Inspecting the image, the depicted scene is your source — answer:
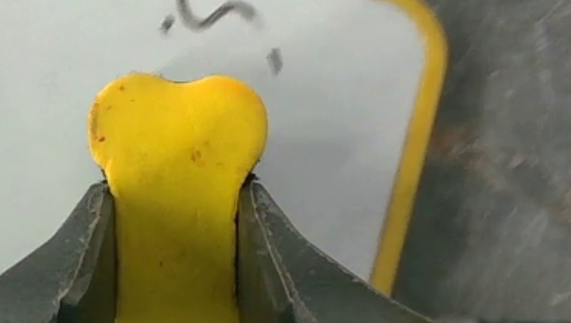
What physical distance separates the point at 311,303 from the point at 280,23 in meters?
0.09

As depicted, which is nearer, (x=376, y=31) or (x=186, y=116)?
(x=186, y=116)

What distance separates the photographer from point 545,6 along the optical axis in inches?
7.74

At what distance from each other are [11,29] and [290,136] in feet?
0.24

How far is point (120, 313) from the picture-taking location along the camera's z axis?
13.3 centimetres

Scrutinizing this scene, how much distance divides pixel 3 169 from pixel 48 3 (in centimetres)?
4.2

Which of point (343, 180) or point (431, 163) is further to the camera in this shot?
point (431, 163)

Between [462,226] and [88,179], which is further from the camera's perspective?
[462,226]

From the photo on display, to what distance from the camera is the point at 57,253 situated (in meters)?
0.10

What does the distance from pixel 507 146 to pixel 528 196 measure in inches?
0.59

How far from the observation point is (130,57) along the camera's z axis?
0.15m

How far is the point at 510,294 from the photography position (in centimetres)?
17.5

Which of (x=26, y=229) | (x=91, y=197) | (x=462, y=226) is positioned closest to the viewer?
(x=91, y=197)

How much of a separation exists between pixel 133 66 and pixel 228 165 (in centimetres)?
3.9

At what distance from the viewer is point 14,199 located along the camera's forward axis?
0.495 feet

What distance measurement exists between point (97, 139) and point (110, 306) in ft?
0.12

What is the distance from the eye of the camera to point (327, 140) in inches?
6.16

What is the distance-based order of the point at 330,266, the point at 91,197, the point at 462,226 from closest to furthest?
the point at 330,266, the point at 91,197, the point at 462,226

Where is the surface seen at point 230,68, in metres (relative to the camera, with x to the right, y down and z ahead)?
(-0.013, -0.022, 0.156)

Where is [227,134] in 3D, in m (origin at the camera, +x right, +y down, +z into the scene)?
(-0.012, -0.006, 0.135)

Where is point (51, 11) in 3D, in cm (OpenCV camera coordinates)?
(-5.7, -3.6, 15.4)

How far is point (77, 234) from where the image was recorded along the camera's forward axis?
0.11m

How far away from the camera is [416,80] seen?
160mm
